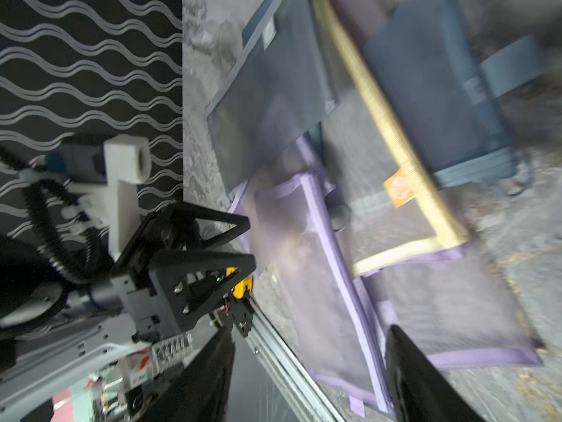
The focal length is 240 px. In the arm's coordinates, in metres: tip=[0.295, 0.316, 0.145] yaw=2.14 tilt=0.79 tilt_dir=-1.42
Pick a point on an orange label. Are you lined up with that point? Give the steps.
Orange label: pixel (397, 185)
Going straight down, the gripper lands at: (420, 256)
Gap right in the picture ~ -0.020 m
Gap up in the picture ~ 0.051 m
Picture right, in the arm's axes = (cos(yaw), sin(yaw)) = (cos(2.14), sin(2.14)) = (-0.539, 0.842)
Picture up, in the arm's axes = (-sin(yaw), cos(yaw)) = (-0.842, -0.539)
Move = gap right * picture right + gap up * picture up = -0.020 * (-0.539, 0.842) + 0.051 * (-0.842, -0.539) = (-0.032, -0.044) m
Target = tip + move = (0.295, 0.316) + (-0.032, -0.044) = (0.263, 0.272) m
Distance to move = sqrt((-0.032)**2 + (-0.044)**2) = 0.054 m
Lined up (within 0.02 m)? 0.054 >= 0.02, so no
